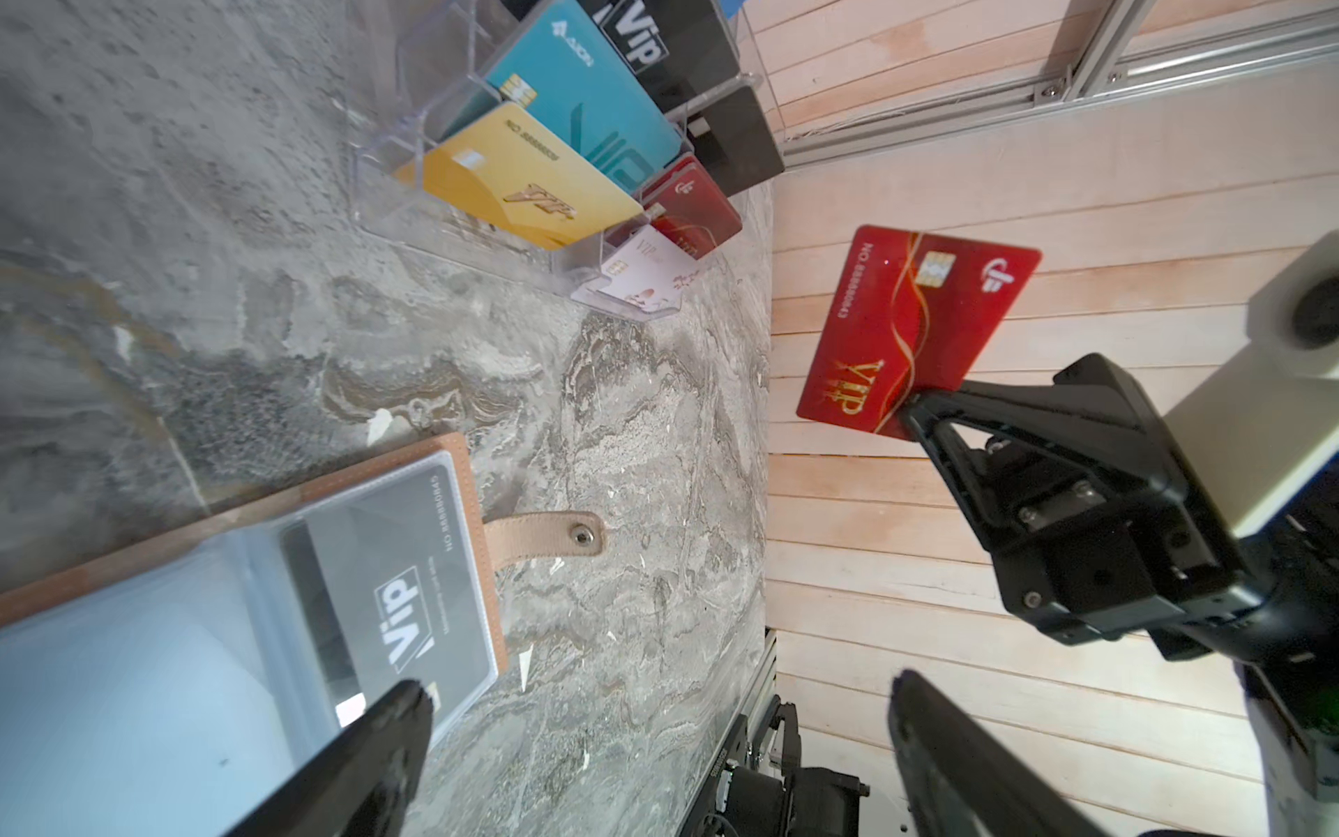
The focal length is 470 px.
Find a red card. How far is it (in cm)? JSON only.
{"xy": [927, 291], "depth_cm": 15.8}
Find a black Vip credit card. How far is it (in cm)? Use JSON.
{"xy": [671, 42], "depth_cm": 16.9}
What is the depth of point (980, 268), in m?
0.148
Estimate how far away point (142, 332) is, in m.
0.109
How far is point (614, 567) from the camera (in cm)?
30.6
